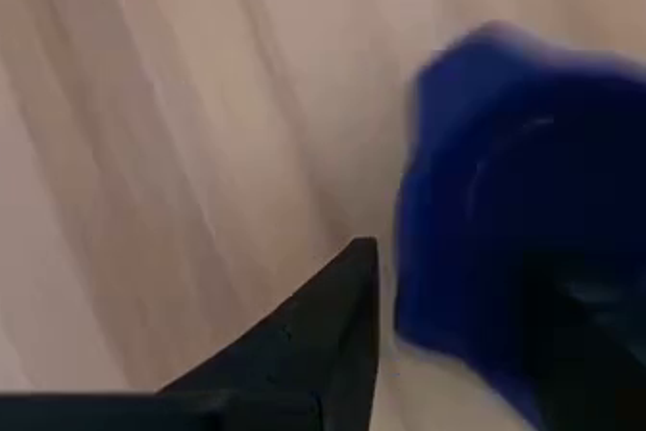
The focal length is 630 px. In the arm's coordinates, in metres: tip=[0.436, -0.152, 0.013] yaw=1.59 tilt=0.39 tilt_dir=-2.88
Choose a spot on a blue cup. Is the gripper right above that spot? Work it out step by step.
Blue cup: pixel (581, 162)
Spot straight below the gripper: (456, 259)
Gap right in the picture ~ 0.019 m
Gap up in the picture ~ 0.017 m
Picture right, in the arm's axes = (cos(yaw), sin(yaw)) = (cos(1.59), sin(1.59)) = (-0.019, 1.000)
Picture up, in the arm's axes = (-sin(yaw), cos(yaw)) = (-1.000, -0.019)
Move = gap right * picture right + gap up * picture up = 0.019 * (-0.019, 1.000) + 0.017 * (-1.000, -0.019) = (-0.017, 0.019) m
Target = tip + move = (0.436, -0.152) + (-0.017, 0.019) = (0.419, -0.133) m
Length of the move = sqrt((-0.017)**2 + 0.019**2) = 0.025 m
Lined up (within 0.02 m)? 0.025 >= 0.02, so no
